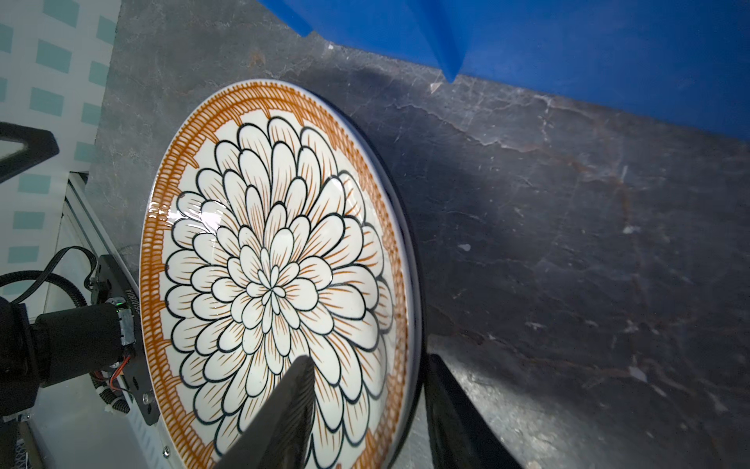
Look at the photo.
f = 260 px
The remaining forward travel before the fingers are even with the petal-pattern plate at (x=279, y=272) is 2.8 inches.
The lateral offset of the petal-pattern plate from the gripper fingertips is 2.1 inches left.
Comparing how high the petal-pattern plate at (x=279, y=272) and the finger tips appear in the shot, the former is higher.
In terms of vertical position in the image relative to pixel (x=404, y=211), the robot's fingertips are further down.
